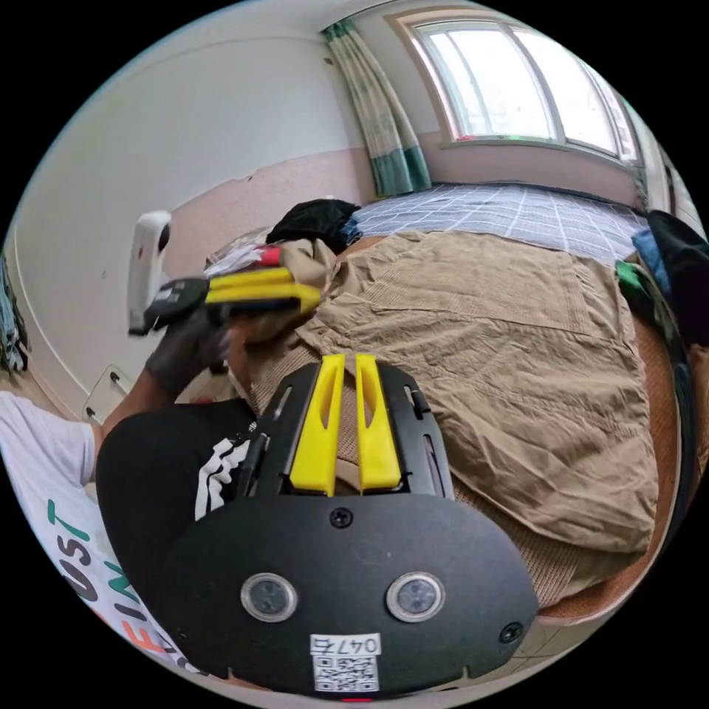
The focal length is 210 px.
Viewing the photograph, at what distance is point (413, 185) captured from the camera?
174.1 cm

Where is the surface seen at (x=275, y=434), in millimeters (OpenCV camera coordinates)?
(-31, 28, 72)

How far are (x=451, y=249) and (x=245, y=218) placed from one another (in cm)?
158.7

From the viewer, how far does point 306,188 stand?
58.94 inches

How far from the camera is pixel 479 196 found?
108.7 cm

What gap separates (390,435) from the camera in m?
0.075

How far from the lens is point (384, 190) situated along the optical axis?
1927 millimetres

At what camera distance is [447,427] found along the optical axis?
0.795 ft

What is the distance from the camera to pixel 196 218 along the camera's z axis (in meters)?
1.022

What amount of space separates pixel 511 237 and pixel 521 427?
0.748m

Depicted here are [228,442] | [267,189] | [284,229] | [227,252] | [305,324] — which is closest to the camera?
[228,442]

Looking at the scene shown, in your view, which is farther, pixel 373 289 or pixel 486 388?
pixel 373 289

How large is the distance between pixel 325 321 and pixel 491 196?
161.7 cm

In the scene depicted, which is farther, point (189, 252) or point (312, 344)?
point (189, 252)

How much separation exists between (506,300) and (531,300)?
0.060 meters

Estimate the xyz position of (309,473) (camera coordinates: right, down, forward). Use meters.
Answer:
(-0.016, 0.037, 0.062)

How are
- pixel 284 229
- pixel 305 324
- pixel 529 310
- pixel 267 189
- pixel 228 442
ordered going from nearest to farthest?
pixel 228 442
pixel 529 310
pixel 305 324
pixel 284 229
pixel 267 189

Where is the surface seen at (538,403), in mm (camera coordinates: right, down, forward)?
(246, 58, 215)

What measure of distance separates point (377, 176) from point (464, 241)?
85.00 inches

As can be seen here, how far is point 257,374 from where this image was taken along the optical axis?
1.420ft

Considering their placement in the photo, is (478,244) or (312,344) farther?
(478,244)

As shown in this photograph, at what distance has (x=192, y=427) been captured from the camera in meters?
0.217

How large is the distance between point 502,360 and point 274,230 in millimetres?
1078
